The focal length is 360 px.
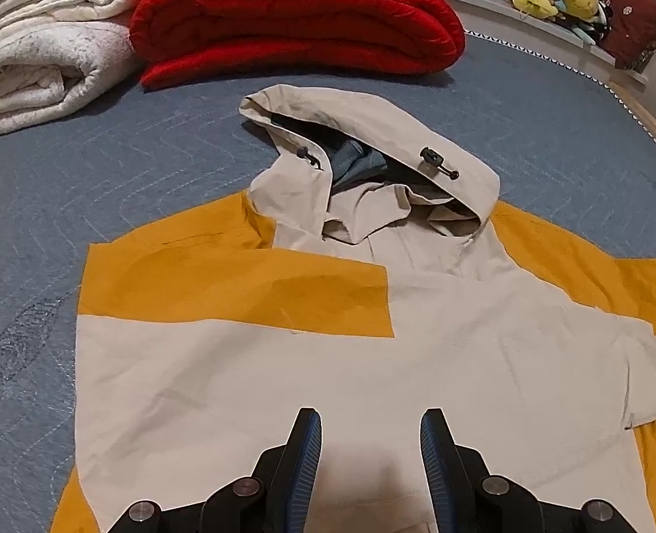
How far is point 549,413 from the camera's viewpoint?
23.9 cm

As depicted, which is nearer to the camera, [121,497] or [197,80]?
[121,497]

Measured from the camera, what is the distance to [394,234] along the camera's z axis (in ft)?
1.078

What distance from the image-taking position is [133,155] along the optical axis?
42.4 centimetres

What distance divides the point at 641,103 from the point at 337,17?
48.80 inches

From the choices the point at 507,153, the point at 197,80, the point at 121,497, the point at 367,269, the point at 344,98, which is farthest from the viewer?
the point at 197,80

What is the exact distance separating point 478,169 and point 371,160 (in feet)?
0.344

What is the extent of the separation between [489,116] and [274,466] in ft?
2.101

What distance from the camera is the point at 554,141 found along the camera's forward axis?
0.536m

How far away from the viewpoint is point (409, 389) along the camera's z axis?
9.62 inches

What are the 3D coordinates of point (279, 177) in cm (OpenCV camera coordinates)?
(-4.1, -7.5, 29.5)

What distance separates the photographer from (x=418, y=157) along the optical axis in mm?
326

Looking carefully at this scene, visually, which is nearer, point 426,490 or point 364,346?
point 426,490

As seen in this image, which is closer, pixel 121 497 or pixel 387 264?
pixel 121 497

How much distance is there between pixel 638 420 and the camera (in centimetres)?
22.2

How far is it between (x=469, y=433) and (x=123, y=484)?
0.831 feet

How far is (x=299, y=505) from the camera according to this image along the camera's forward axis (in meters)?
0.072

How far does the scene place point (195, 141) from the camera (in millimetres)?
441

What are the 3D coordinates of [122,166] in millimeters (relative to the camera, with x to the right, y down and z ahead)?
(-274, -142, 409)

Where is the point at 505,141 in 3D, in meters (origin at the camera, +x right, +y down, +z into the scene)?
(0.275, -0.212, 0.502)

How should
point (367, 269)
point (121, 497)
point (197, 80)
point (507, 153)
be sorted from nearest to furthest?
1. point (121, 497)
2. point (367, 269)
3. point (507, 153)
4. point (197, 80)

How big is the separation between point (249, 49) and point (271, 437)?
1.896ft

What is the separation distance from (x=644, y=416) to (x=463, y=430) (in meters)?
0.209
